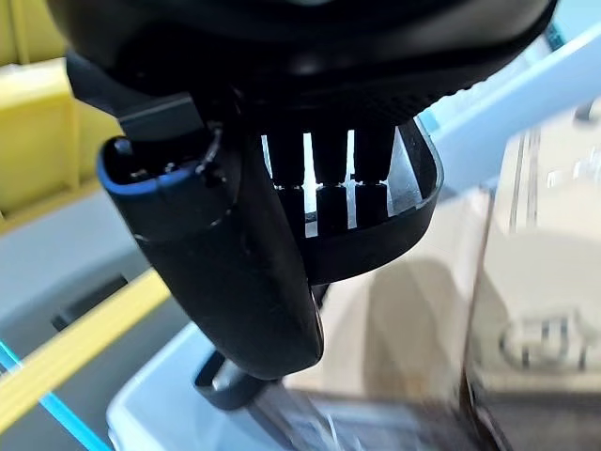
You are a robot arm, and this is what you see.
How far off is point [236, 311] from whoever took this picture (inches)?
Its depth is about 2.8 in.
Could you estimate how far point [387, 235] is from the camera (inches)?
Somewhere near 3.6 in.
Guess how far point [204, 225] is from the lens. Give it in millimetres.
About 57 mm from the camera.
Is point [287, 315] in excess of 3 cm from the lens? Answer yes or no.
yes
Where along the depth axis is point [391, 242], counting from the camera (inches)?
About 3.7 in.
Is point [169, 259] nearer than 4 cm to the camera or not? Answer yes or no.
no
